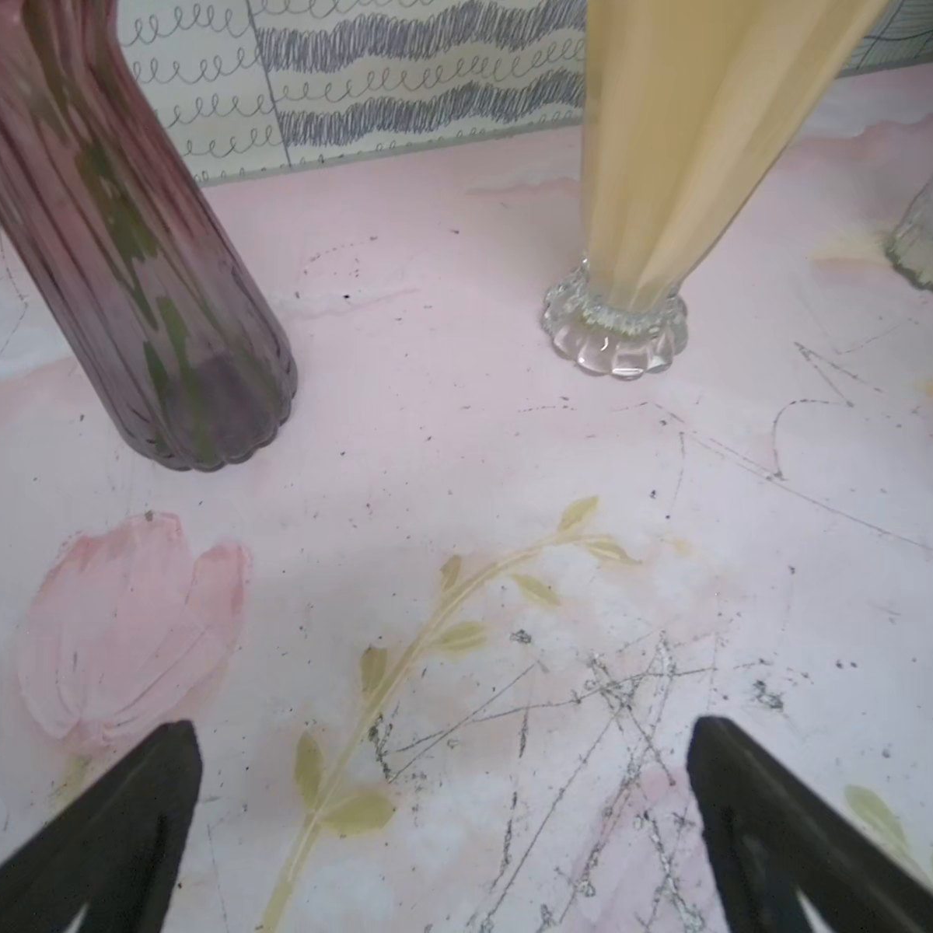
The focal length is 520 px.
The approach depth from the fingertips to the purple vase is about 11 centimetres.
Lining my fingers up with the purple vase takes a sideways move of 12 centimetres left.
